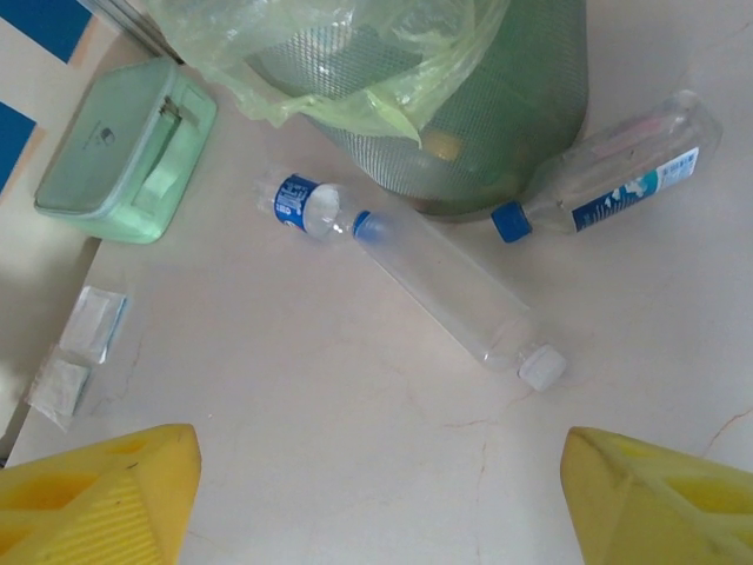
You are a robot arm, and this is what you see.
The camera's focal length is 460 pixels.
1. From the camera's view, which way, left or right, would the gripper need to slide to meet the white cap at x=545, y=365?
Right.
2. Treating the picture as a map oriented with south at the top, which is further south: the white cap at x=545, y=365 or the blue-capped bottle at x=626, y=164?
The blue-capped bottle.
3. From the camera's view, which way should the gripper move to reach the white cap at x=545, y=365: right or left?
Right.
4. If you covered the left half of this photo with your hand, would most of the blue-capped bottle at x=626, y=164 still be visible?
Yes.
